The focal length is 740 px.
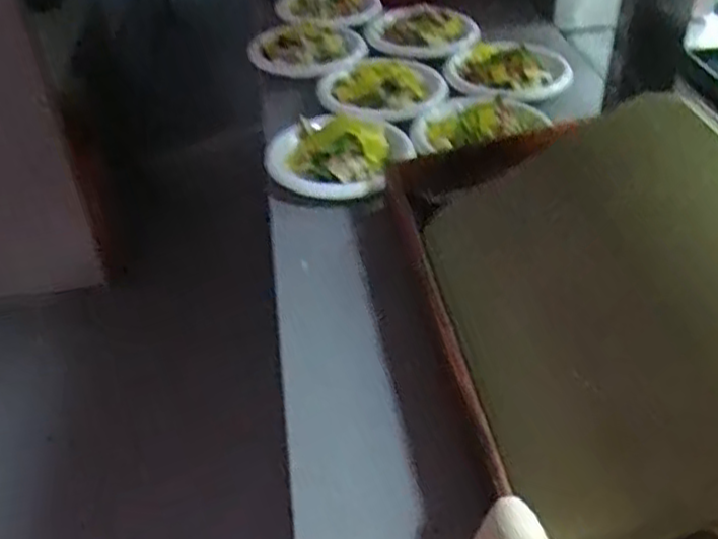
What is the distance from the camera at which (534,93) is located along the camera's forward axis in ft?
3.923

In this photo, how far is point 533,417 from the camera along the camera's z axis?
928 mm

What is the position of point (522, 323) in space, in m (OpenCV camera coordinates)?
(0.205, 0.068, 0.926)

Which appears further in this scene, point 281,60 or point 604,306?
point 281,60

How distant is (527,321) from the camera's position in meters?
0.922

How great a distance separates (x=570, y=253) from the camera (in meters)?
0.909

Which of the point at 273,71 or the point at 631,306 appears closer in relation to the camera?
the point at 631,306

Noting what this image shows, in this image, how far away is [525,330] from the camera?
0.921 m

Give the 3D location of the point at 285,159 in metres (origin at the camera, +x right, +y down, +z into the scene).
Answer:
(-0.112, -0.167, 1.128)

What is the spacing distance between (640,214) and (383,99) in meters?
0.521

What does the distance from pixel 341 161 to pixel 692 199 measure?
451mm

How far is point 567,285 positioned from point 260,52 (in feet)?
2.770

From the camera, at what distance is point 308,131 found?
113.4 centimetres

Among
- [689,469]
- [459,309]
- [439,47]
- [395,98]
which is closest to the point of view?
[689,469]

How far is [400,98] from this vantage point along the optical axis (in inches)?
46.72

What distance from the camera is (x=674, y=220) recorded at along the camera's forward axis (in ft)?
2.781

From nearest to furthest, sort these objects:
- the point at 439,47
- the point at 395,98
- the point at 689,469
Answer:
the point at 689,469 < the point at 395,98 < the point at 439,47

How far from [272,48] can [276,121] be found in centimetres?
15.6

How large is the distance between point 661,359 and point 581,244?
0.162 m

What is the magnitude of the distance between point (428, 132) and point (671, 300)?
0.429 m

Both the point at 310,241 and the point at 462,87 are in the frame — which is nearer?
the point at 310,241

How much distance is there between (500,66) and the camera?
1195mm

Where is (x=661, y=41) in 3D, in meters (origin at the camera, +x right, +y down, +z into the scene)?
(0.379, -0.287, 0.929)
